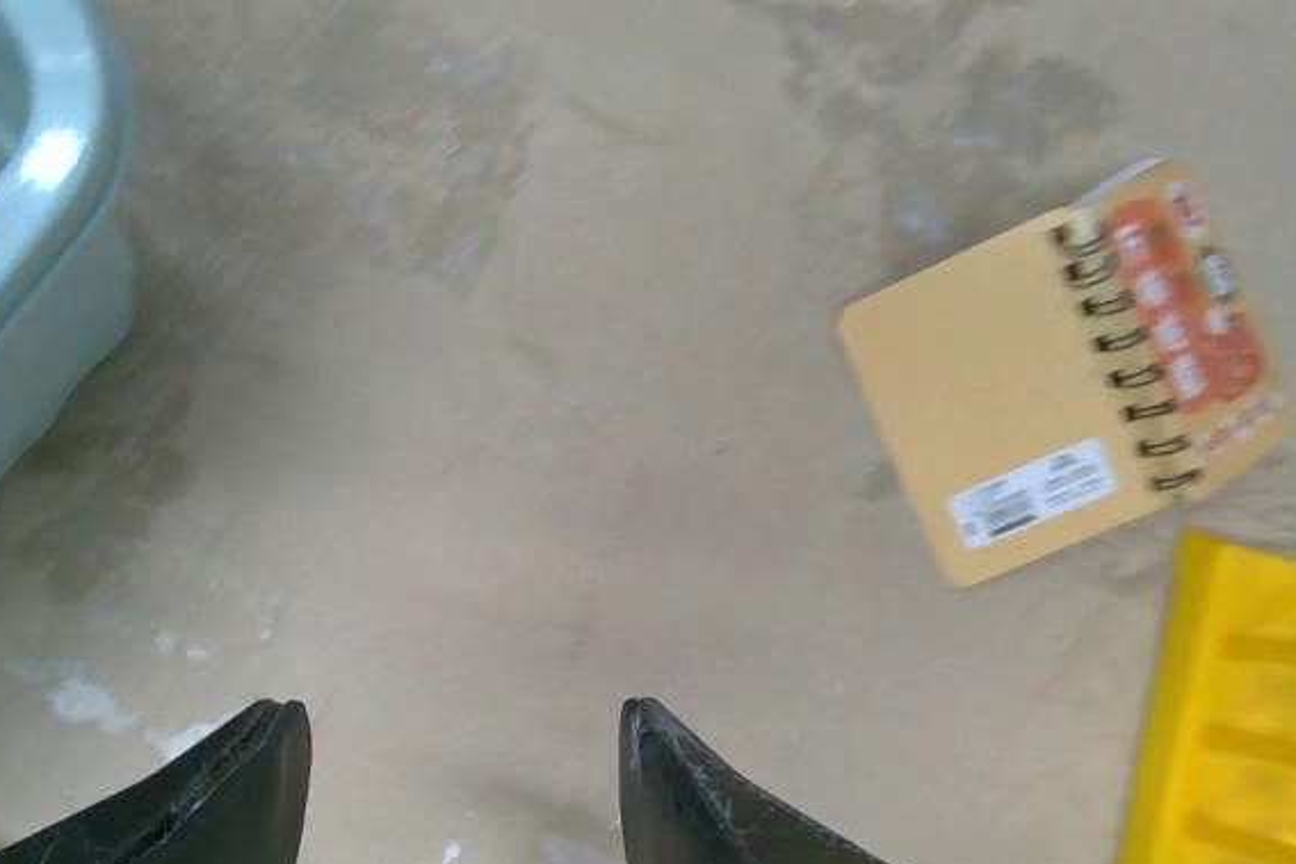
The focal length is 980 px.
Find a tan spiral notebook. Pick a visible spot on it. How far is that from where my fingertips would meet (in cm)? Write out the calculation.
Where the fingertips would meet: pixel (460, 722), depth ≈ 14.8 cm
Tan spiral notebook: pixel (1071, 386), depth ≈ 31.8 cm
Ahead = object depth - fingertip depth = 31.8 - 14.8 = 17.0 cm
Right of the fingertips ≈ 19.0 cm
Down from the fingertips ≈ -8.0 cm
Total distance = √(ahead² + right² + down²) = √(17.0² + 19.0² + (-8.0)²) = 26.7 cm
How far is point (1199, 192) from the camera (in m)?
0.35
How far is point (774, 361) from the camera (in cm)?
32.7
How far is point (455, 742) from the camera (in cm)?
31.3
